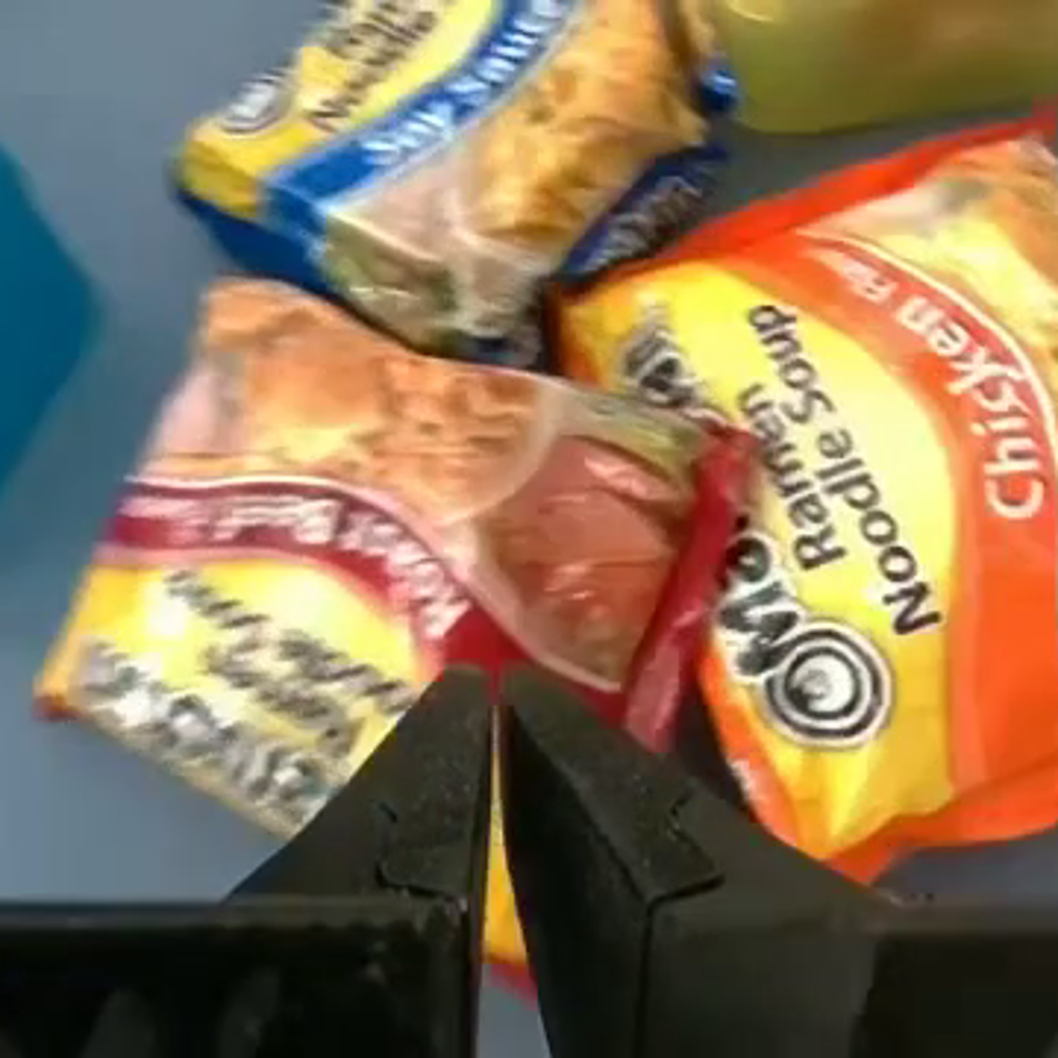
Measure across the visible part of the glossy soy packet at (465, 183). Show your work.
Real size: about 12.6 cm
Edges: (183, 183), (706, 183)
Size in the image = 706 - 183 = 523 px
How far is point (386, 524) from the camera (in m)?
0.182
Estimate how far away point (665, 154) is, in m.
0.208
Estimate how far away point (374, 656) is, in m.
0.179
